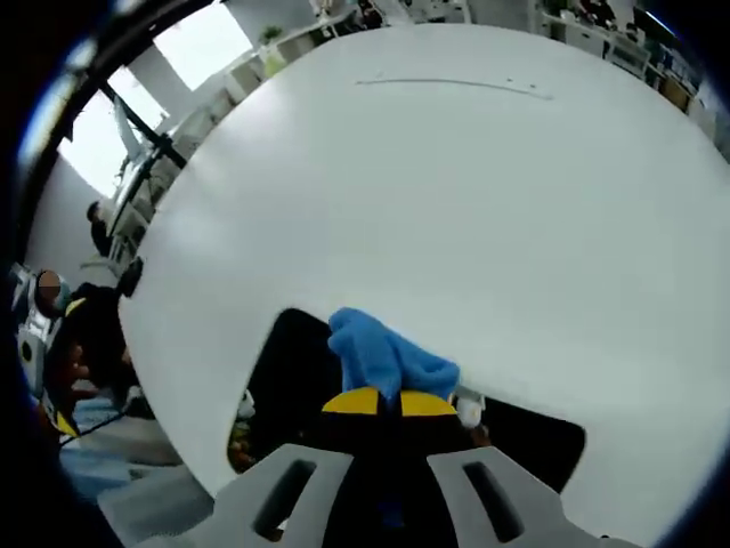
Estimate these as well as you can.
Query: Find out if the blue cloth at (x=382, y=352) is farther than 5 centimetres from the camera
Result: Yes.
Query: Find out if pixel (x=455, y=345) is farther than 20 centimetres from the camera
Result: No.
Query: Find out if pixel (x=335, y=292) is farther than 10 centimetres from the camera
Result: Yes.
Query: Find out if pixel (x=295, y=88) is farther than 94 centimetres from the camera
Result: No.
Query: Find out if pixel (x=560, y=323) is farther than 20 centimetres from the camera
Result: No.
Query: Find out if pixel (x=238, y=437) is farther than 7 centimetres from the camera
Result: Yes.
